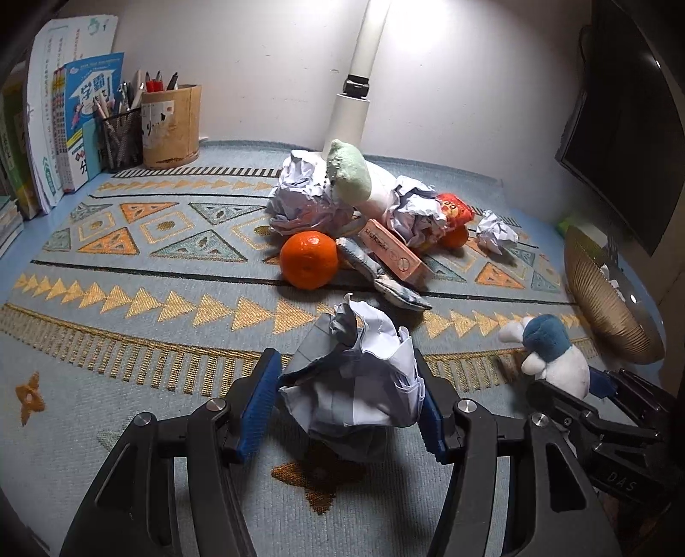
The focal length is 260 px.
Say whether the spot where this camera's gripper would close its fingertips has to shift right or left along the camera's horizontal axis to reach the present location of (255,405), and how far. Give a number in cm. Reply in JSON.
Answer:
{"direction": "left", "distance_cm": 2.8}

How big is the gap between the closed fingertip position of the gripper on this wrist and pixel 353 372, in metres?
0.045

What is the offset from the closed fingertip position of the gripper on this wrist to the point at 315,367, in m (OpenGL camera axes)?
(-0.008, 0.005, 0.038)

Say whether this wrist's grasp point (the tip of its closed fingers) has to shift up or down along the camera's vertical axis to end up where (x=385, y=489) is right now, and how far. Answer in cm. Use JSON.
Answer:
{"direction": "down", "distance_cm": 6.6}

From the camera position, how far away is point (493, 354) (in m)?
0.177

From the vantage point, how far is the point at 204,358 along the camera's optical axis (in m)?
0.132

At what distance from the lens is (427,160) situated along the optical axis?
1.347 feet

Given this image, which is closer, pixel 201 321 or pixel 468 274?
pixel 201 321

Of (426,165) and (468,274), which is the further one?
(426,165)

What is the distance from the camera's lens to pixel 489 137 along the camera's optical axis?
37.5cm

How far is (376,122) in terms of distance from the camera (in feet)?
1.187

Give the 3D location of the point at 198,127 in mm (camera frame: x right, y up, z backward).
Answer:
(-210, 234, -296)

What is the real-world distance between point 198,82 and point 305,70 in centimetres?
17.3

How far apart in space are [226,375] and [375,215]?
0.160 meters

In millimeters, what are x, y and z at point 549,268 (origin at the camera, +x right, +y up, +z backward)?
(334, 27, -319)

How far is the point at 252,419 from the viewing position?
74 mm

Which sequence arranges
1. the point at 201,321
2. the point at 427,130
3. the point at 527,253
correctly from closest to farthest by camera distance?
the point at 201,321 < the point at 527,253 < the point at 427,130

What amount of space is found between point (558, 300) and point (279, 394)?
0.358m

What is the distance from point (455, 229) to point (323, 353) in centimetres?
21.6

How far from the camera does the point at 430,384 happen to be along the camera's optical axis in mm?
87

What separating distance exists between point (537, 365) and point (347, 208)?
7.07 inches

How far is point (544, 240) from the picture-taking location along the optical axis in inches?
15.88

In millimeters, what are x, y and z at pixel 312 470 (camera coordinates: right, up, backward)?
(-13, -88, -104)

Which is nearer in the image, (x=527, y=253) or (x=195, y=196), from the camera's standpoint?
(x=195, y=196)

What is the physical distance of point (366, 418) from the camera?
81 mm

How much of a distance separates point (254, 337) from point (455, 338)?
0.141m

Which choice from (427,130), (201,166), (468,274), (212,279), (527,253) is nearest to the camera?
(212,279)
